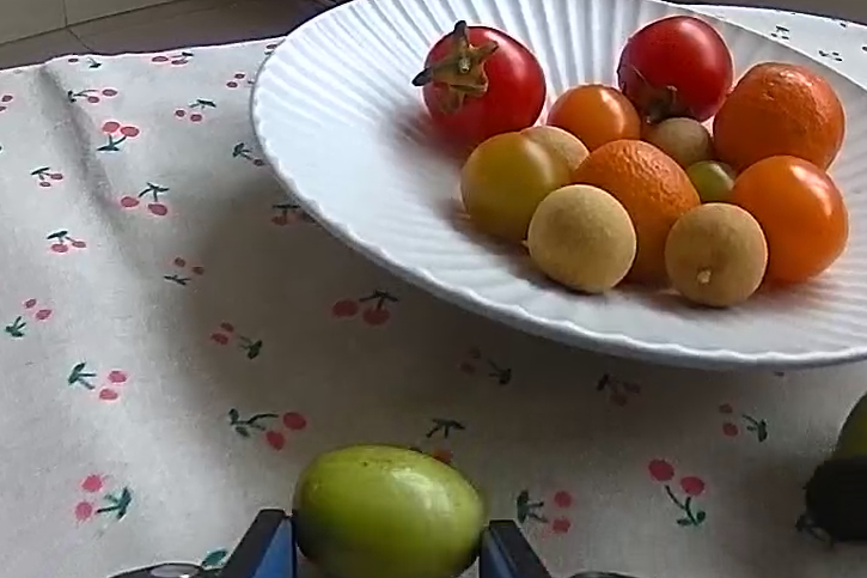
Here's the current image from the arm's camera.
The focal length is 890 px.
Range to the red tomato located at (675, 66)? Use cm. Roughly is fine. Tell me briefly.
26 centimetres.
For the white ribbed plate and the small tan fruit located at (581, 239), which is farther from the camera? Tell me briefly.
The white ribbed plate, by depth.
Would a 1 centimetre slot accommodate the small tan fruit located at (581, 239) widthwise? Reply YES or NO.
NO
